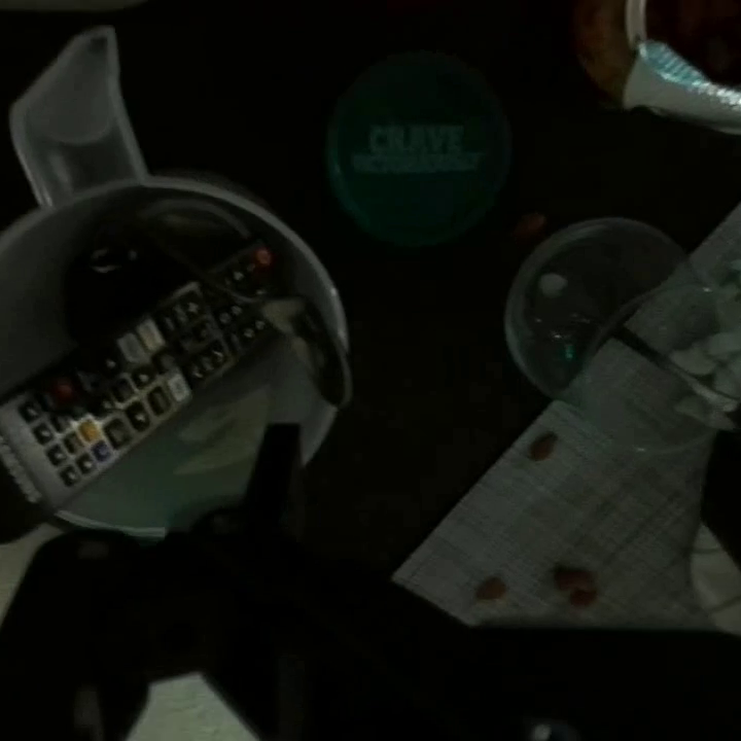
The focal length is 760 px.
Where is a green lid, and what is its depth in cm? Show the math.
Position in the image: (420, 130)
Endpoints: (352, 215), (485, 82)
Span in pixels = √((485 − 352)² + (215 − 82)²) = 188 px
Physical span ≈ 8.3 cm
Depth = focal length × physical span / span in pixels = 760 × 8.3 / 188 = 33.6 cm
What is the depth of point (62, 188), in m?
0.232
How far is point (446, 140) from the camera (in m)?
0.344
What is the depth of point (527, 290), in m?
0.348
